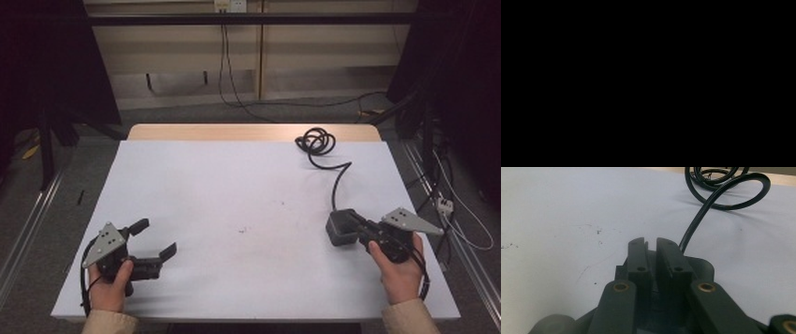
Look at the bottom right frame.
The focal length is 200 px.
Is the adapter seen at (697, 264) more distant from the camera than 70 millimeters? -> Yes
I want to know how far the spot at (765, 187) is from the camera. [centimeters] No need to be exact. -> Roughly 22 centimeters
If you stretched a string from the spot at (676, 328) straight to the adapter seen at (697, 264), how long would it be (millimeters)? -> Roughly 45 millimeters
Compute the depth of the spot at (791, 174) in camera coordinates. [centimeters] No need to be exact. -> Roughly 120 centimeters
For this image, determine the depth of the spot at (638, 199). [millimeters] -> Roughly 325 millimeters
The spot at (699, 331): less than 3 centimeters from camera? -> No
